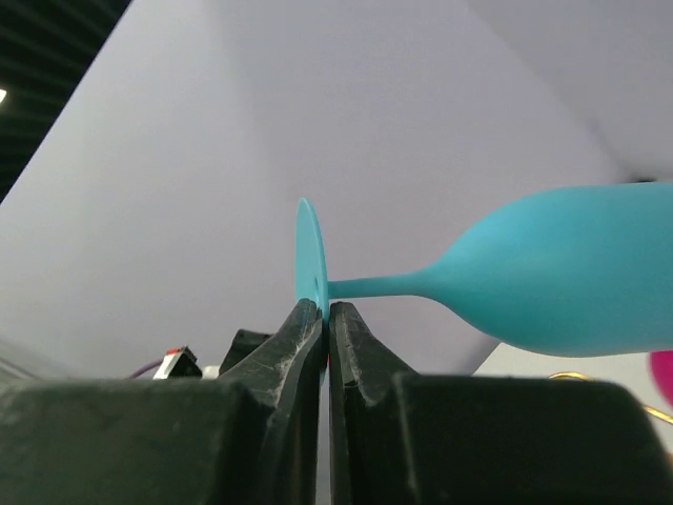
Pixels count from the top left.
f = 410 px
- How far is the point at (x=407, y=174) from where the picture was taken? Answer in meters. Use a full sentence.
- The photo places the point at (x=407, y=174) at a depth of 0.77 meters.
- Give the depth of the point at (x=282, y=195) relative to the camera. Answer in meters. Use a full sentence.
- The z-distance from the camera to the point at (x=282, y=195) is 0.75 meters.
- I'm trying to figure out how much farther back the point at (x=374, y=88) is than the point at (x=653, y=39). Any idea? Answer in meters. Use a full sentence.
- The point at (x=374, y=88) is farther from the camera than the point at (x=653, y=39) by 0.17 meters.
